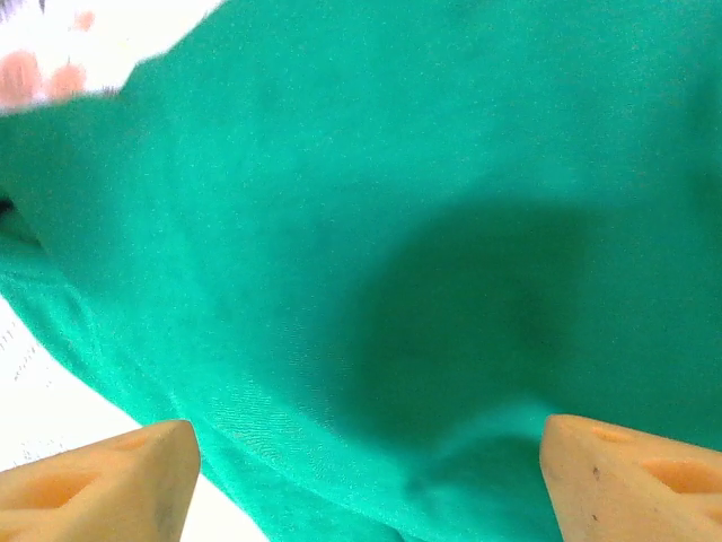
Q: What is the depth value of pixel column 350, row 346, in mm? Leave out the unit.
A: 144
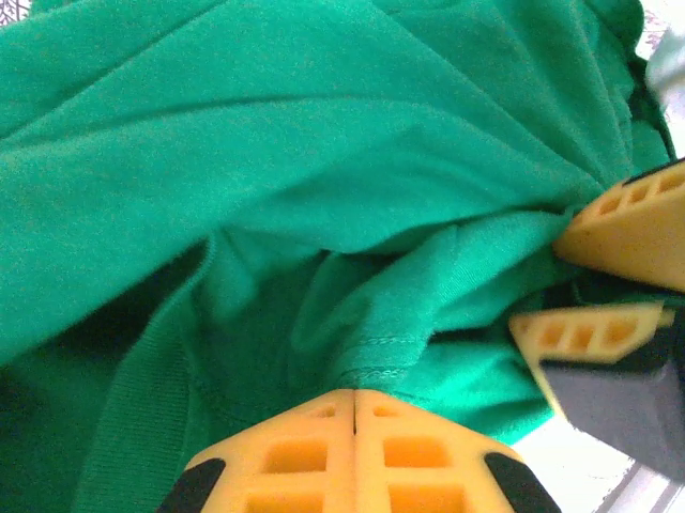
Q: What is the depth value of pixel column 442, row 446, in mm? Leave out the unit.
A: 69
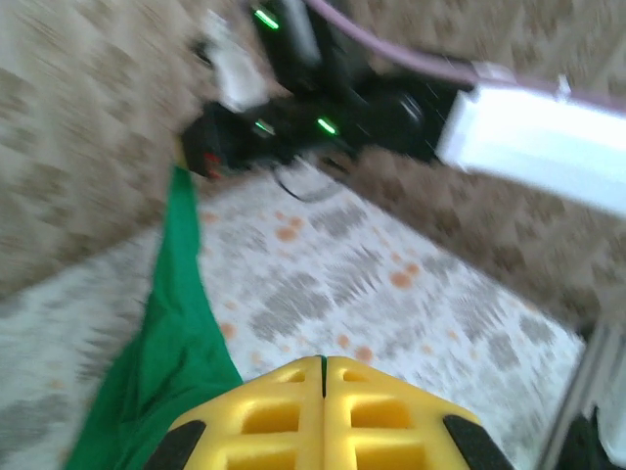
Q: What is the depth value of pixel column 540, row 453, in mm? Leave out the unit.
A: 517
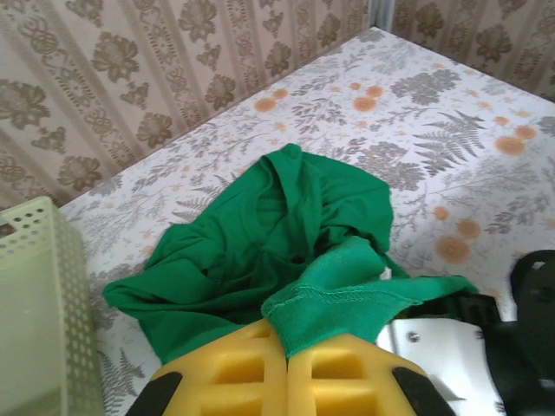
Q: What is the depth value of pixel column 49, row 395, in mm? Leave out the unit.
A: 375
